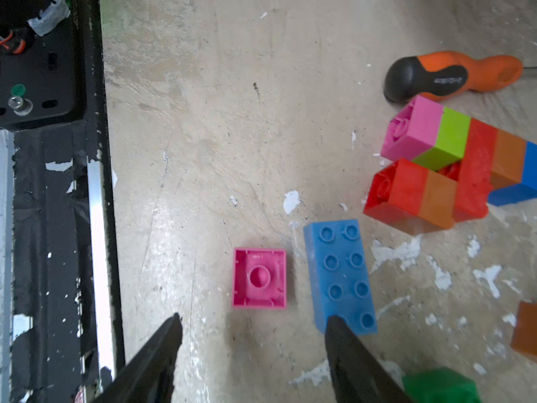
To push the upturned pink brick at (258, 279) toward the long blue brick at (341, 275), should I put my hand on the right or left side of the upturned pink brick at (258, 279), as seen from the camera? left
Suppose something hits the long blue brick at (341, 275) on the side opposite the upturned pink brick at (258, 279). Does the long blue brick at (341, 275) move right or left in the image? left
